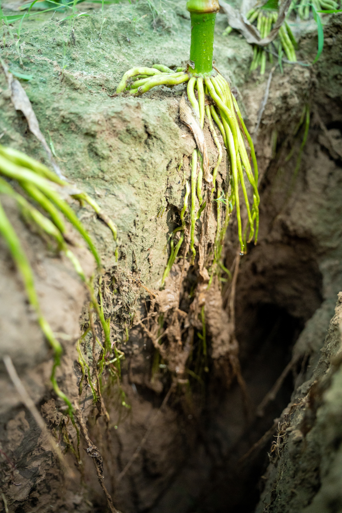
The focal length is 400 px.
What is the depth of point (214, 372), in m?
0.656
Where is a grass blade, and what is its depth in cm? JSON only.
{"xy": [319, 33], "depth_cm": 51.0}
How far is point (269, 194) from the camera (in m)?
0.633
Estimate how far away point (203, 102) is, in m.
0.417
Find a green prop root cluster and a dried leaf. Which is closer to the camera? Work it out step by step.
Green prop root cluster: pixel (264, 30), depth ≈ 54.2 cm
Dried leaf: pixel (198, 136), depth ≈ 41.1 cm
Comparison: 41.1 < 54.2
Closer to the camera: dried leaf
